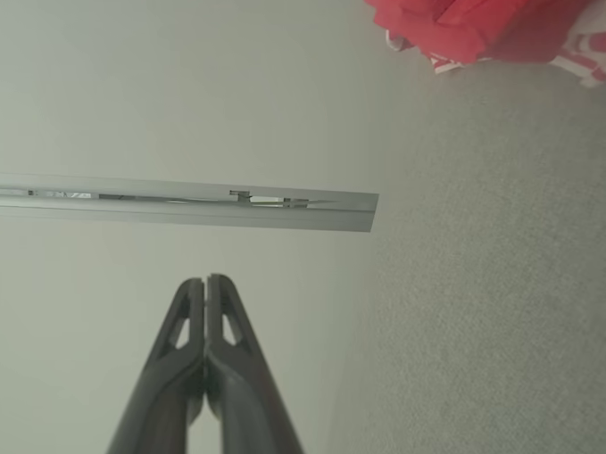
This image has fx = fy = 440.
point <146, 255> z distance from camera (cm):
76.1
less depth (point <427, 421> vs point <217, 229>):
point <427, 421>
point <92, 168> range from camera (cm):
69.3
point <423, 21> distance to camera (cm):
22.2
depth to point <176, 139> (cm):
70.5
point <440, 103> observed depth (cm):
34.6
